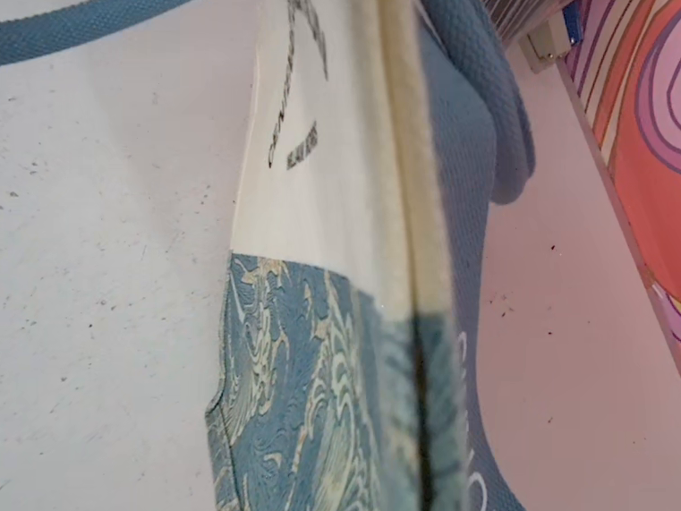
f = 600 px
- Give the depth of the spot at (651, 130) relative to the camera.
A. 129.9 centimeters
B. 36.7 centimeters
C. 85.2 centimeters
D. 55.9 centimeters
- D
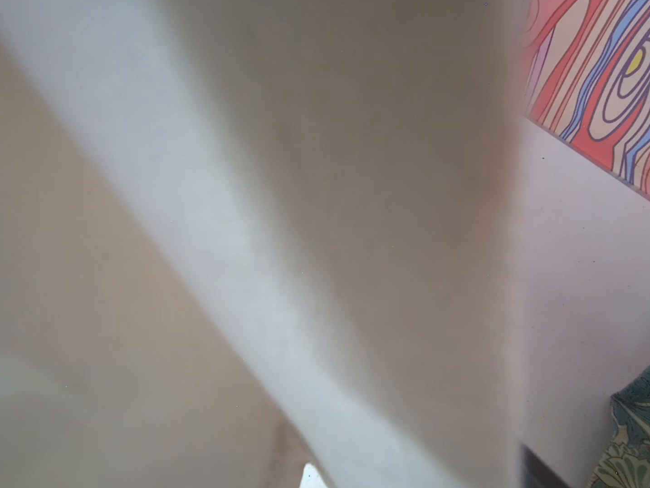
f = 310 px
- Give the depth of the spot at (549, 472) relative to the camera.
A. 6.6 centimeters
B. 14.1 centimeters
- A
